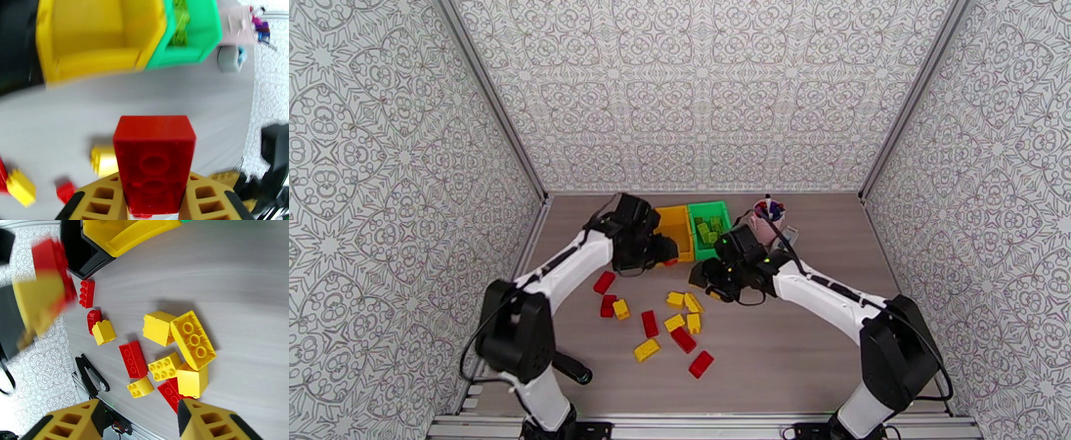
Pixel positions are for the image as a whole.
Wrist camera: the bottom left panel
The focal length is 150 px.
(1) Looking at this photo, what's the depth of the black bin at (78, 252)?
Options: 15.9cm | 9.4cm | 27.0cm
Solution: 27.0cm
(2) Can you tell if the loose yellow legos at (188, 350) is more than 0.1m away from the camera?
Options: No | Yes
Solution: Yes
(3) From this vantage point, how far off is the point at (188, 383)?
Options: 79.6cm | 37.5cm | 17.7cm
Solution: 17.7cm
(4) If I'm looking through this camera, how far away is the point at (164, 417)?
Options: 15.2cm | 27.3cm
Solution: 27.3cm
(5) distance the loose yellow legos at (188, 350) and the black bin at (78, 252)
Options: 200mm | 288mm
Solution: 288mm
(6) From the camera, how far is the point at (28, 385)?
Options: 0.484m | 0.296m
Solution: 0.484m
